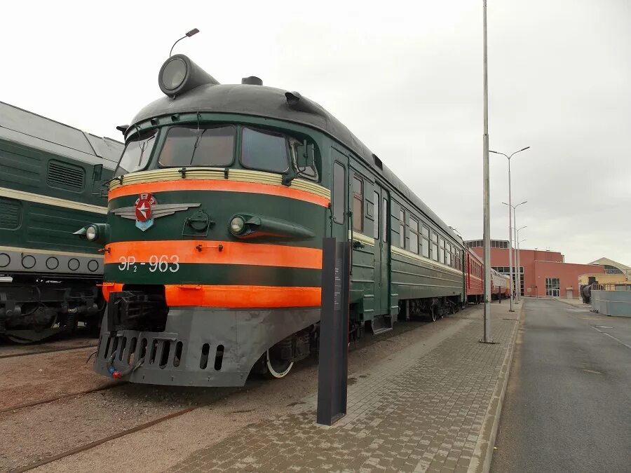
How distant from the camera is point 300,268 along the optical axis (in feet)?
17.3

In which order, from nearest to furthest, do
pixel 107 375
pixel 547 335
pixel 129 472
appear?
pixel 129 472 → pixel 107 375 → pixel 547 335

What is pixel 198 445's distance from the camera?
12.0 feet

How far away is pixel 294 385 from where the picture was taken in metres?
5.71

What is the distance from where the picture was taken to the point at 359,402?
5051 mm

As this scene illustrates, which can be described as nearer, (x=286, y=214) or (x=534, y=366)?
(x=286, y=214)

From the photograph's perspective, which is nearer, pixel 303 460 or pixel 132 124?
pixel 303 460

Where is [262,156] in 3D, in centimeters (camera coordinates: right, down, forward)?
(-63, -96, 518)

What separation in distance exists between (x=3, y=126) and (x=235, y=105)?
5591 millimetres

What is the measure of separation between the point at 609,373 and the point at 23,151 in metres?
11.5

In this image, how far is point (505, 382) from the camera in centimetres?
638

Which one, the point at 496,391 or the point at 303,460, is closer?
the point at 303,460

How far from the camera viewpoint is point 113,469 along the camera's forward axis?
320 cm

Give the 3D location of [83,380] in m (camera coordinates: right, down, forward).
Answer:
(-3.02, 1.89, 5.65)

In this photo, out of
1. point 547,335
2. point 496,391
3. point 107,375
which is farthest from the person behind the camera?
point 547,335

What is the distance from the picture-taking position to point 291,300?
5148 millimetres

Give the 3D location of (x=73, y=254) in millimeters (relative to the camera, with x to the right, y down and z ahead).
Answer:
(-4744, 358, 8500)

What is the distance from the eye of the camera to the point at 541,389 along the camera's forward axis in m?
6.61

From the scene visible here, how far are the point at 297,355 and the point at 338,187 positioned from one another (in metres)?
2.39

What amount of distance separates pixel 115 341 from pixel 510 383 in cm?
591

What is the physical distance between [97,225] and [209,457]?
140 inches

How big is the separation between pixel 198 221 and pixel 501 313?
2181 cm

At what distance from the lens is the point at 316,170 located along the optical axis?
5664 mm
